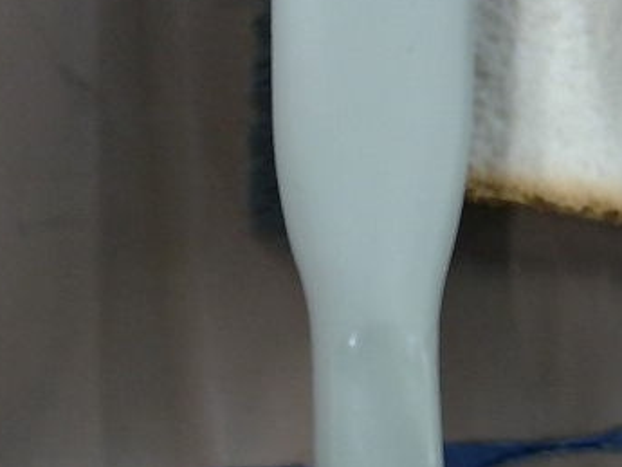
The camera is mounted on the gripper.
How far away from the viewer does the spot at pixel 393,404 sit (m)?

It's 0.138 m away.

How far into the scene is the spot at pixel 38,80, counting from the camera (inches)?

That's 7.8 in.

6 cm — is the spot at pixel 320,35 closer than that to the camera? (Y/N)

N.

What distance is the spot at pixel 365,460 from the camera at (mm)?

About 136 mm.

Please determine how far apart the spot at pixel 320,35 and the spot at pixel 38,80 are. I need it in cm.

Estimated: 9.0 cm.

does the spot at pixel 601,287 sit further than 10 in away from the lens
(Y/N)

N.

